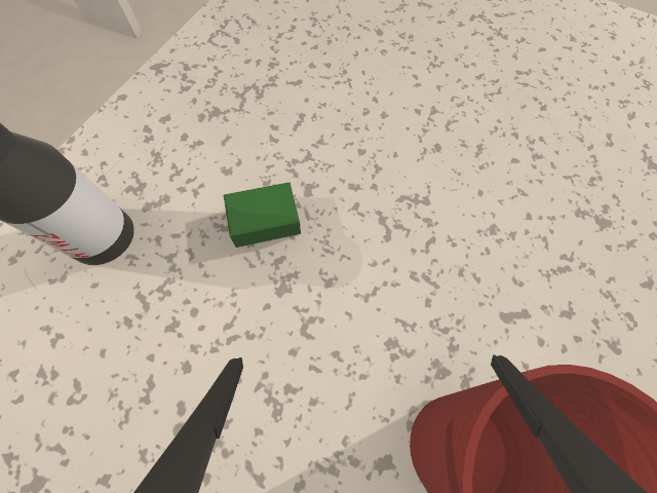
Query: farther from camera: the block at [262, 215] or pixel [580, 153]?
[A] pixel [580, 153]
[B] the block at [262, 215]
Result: A
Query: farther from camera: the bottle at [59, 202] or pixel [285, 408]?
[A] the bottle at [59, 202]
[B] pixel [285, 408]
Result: B
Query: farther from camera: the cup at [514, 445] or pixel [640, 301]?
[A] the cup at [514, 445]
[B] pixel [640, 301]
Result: B
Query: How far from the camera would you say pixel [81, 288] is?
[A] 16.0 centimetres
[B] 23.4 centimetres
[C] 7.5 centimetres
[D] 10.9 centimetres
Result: B
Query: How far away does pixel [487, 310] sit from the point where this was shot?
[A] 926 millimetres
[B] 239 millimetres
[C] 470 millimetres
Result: B
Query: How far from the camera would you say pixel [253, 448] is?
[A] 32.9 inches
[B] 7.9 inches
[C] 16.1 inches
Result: B
